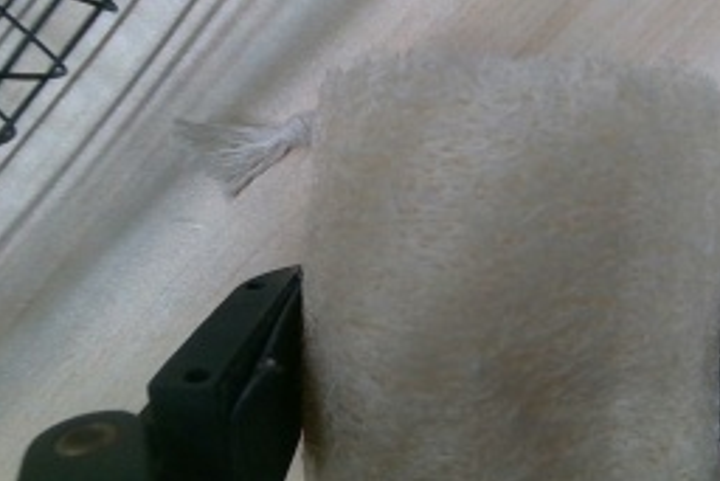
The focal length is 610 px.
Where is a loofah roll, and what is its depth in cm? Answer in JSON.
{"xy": [524, 195], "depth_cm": 6.6}
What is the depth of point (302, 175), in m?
0.11
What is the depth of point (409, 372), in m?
0.07
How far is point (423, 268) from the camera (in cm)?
6.9
